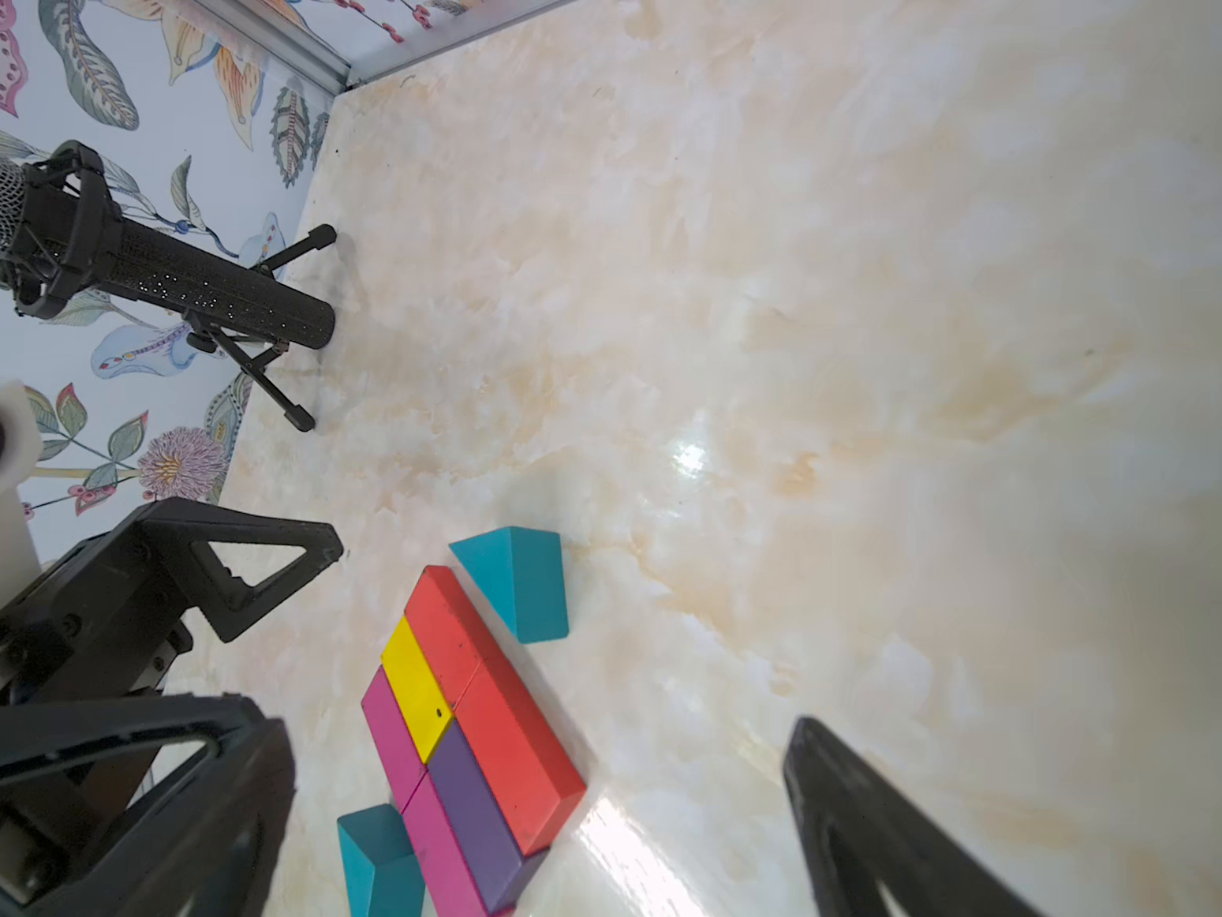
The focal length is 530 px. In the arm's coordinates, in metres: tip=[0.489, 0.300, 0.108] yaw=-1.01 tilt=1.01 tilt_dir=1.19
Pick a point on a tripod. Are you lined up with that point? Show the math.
Tripod: pixel (125, 252)
Spot straight below the gripper: (754, 705)
Offset right in the image ≈ -0.298 m
Offset up in the image ≈ 0.220 m
Image right, in the arm's axes = (cos(yaw), sin(yaw)) = (cos(-1.01), sin(-1.01)) = (0.532, -0.847)
Image up, in the arm's axes = (-sin(yaw), cos(yaw)) = (0.847, 0.532)
Move = offset right · image right + offset up · image up = -0.298 · (0.532, -0.847) + 0.220 · (0.847, 0.532) = (0.028, 0.369) m
Goal = tip + move = (0.489, 0.300) + (0.028, 0.369) = (0.517, 0.669) m
Distance to move = √(0.028² + 0.369²) = 0.370 m
Lined up (within 0.02 m)? 0.370 ≥ 0.02, so no
